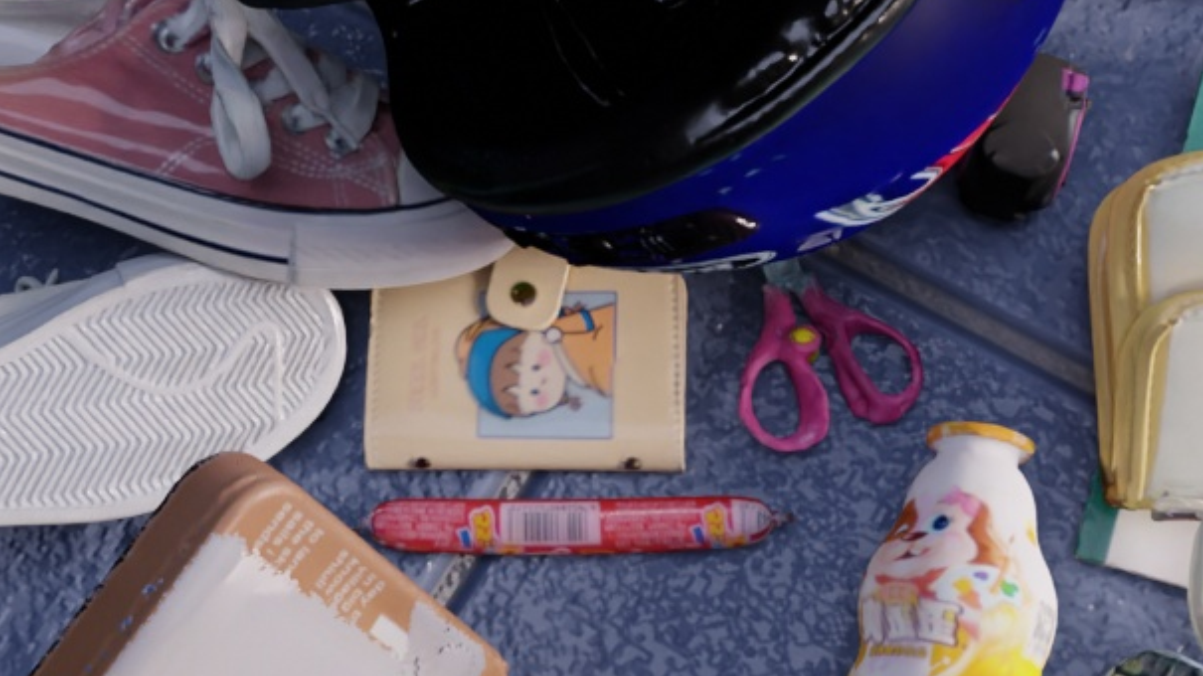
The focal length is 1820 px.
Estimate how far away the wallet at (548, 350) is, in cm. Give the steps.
Endpoints: (367, 360), (687, 360)
Physical span ≈ 11.6 cm
Span in pixels = 687 - 367 = 320 px
Distance from the camera = focal length * physical span / span in pixels = 1820 * 11.6 / 320 = 66.0 cm
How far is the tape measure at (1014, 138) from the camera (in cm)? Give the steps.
Endpoints: (1082, 71), (980, 216)
Physical span ≈ 6.3 cm
Span in pixels = sqrt((1082 - 980)^2 + (216 - 71)^2) = 177 px
Distance from the camera = focal length * physical span / span in pixels = 1820 * 6.3 / 177 = 64.8 cm
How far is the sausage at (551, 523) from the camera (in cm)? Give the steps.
Endpoints: (367, 526), (784, 523)
Physical span ≈ 14.6 cm
Span in pixels = sqrt((784 - 367)^2 + (526 - 523)^2) = 417 px
Distance from the camera = focal length * physical span / span in pixels = 1820 * 14.6 / 417 = 63.7 cm
